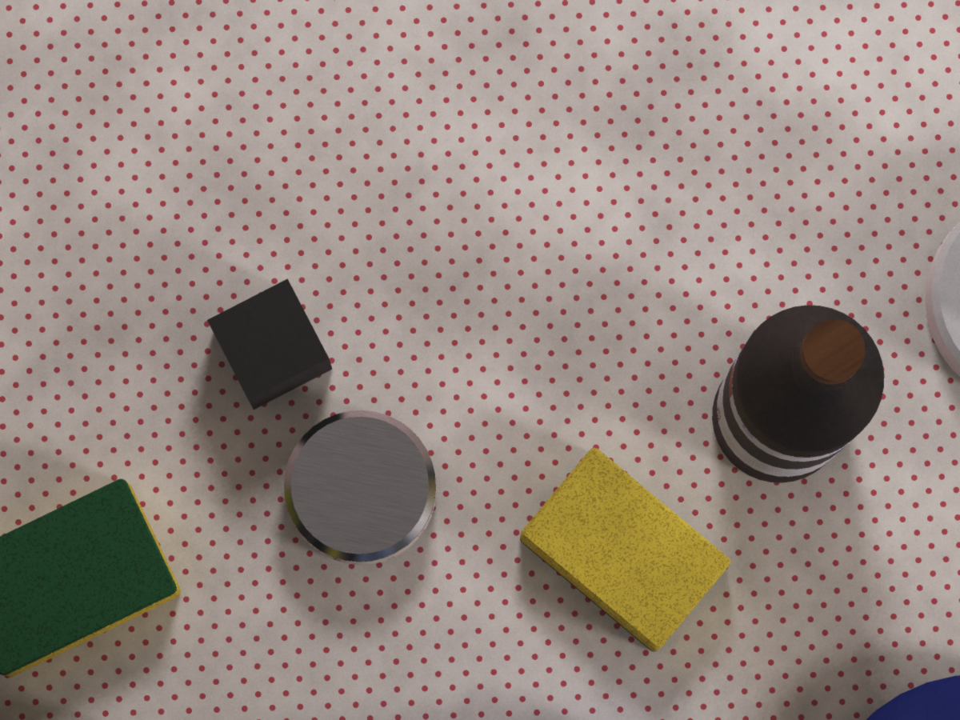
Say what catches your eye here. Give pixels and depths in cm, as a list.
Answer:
- block (270, 344): 194.1 cm

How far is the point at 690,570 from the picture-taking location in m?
1.942

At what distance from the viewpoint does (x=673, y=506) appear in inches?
78.02

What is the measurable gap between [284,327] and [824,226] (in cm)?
31.8

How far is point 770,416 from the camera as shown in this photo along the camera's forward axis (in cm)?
178.5

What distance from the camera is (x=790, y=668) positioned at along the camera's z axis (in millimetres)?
1971

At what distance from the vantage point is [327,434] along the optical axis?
1.951m

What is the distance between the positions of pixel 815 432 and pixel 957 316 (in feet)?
0.695

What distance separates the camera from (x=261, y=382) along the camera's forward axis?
1.938m

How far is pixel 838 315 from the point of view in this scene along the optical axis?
1799mm

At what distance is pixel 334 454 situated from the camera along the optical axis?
1949 mm

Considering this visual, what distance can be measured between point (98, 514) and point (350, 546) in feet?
0.465

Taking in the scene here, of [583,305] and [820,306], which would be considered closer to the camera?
[820,306]

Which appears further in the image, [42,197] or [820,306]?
[42,197]

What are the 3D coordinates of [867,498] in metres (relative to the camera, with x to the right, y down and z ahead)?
(0.220, 0.078, 1.983)

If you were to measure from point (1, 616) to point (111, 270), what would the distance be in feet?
0.689

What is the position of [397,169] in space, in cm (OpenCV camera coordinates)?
(-4.8, -11.0, 200.5)
